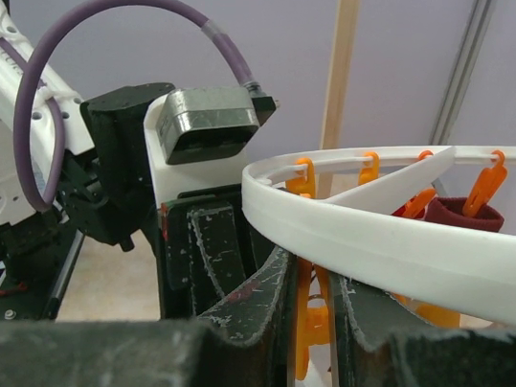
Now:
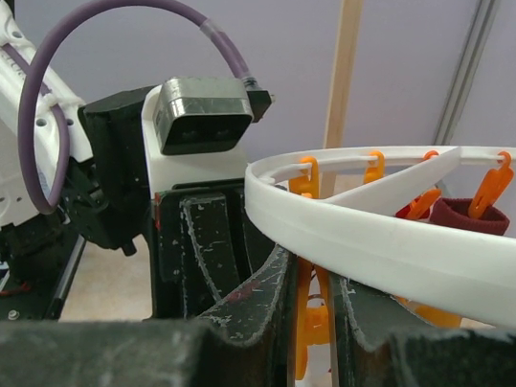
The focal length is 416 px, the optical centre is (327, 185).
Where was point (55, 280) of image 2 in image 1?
[51, 279]
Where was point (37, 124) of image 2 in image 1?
[33, 118]
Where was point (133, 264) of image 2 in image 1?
[131, 264]
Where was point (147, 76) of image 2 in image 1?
[149, 74]
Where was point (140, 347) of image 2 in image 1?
on the gripper
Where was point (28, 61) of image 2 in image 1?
[24, 57]
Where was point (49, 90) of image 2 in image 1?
[44, 84]
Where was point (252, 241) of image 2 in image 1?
[249, 238]
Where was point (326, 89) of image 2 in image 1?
[324, 88]
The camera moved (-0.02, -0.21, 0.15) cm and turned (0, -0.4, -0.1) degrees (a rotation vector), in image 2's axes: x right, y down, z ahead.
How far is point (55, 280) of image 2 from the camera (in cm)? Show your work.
In image 1: (51, 279)
Lens distortion: small
Corrected for the turn = (51, 279) rotated by (0, 0.4, 0.1) degrees = (55, 278)
Disparity in y = 278 - 280 = -2 px, too small to triangulate
Depth: about 63.5 cm
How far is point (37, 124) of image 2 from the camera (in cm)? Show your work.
In image 1: (33, 118)
Lens distortion: small
Corrected for the turn = (33, 118) rotated by (0, 0.4, 0.1) degrees = (37, 118)
Disparity in y = 118 - 124 = -6 px, too small to triangulate
Depth: about 33.2 cm
